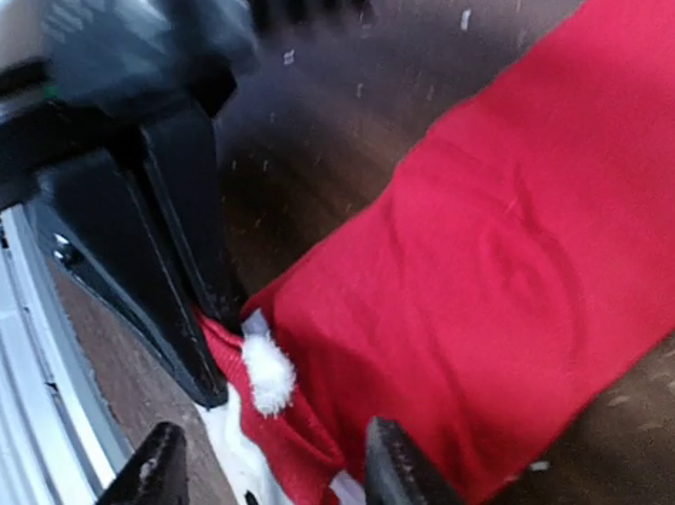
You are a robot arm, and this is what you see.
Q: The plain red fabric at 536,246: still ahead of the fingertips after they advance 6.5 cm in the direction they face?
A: No
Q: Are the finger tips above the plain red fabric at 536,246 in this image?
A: No.
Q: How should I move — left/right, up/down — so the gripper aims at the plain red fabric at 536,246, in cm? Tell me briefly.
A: Slide 6 cm right and 3 cm up.
